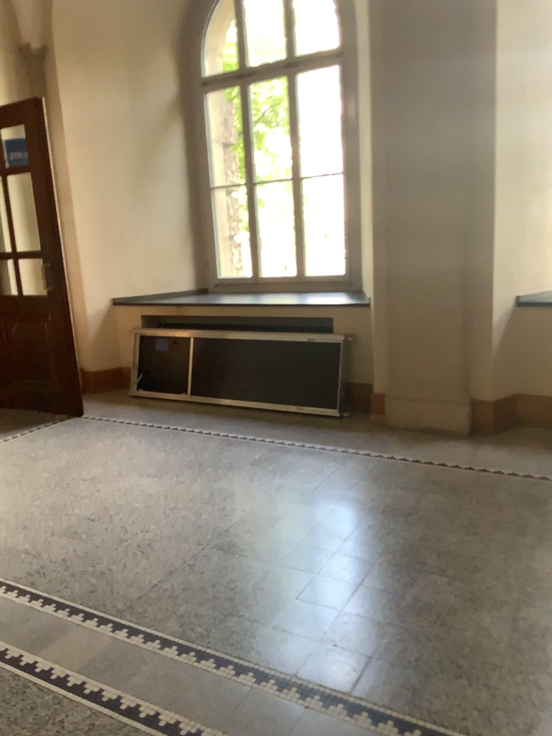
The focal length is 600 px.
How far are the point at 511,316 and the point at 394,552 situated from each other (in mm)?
2257

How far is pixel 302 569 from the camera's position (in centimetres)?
265

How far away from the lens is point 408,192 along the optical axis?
13.8 feet

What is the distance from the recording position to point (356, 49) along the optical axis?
13.9ft

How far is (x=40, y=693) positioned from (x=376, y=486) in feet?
6.81

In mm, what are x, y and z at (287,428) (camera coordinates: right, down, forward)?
(98, 526, 4648)

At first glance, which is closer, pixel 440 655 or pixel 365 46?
pixel 440 655

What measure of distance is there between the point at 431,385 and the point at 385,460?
78 cm

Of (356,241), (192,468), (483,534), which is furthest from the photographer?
(356,241)

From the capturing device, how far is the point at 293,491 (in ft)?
11.5

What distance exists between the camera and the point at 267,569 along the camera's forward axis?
105 inches

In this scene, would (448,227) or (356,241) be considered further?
(356,241)

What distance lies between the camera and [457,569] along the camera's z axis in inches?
101

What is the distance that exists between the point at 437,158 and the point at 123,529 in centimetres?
306

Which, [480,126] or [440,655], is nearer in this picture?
[440,655]

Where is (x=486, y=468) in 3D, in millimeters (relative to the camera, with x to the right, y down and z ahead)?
(1280, 659, 3666)

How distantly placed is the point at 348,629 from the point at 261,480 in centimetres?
151

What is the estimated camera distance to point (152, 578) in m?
2.66

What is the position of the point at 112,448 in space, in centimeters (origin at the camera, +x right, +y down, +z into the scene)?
(-119, 65, 444)

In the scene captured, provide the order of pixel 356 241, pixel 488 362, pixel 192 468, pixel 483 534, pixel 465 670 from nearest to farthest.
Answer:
pixel 465 670 < pixel 483 534 < pixel 192 468 < pixel 488 362 < pixel 356 241

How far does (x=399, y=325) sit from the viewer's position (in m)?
4.41

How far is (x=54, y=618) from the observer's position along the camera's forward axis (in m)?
2.39

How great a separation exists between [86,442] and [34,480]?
72 centimetres
